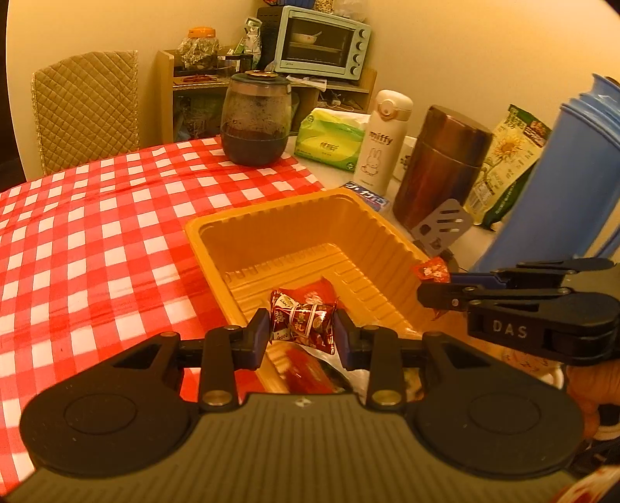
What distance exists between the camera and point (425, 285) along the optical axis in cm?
19.7

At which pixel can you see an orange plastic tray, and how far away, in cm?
(271, 210), 30.8 cm

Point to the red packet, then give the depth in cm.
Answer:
(432,268), 20.8 cm

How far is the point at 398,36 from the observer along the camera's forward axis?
3.103 ft

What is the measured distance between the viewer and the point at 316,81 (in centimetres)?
105.8

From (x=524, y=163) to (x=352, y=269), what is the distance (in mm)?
393

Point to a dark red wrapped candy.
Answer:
(305, 332)

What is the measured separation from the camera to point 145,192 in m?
0.389

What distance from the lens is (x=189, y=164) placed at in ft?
1.568

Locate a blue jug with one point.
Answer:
[562,173]

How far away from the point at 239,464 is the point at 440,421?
0.135 feet

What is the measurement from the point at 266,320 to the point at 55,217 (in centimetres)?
40.2

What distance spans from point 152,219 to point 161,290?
0.415 feet

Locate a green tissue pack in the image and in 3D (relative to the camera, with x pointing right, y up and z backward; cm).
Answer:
(329, 138), at (5.5, 20.8, -54.2)

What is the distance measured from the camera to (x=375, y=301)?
0.318 metres

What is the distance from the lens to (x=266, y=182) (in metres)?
0.467

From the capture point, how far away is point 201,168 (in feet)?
1.544

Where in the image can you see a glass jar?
(255, 119)

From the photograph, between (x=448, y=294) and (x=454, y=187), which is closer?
(x=448, y=294)

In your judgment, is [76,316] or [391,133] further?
[391,133]

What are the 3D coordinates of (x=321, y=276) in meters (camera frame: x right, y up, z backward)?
(0.022, -0.037, -0.335)

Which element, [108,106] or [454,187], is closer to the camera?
[454,187]

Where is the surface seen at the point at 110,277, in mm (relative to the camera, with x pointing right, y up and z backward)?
(-214, -37, -272)
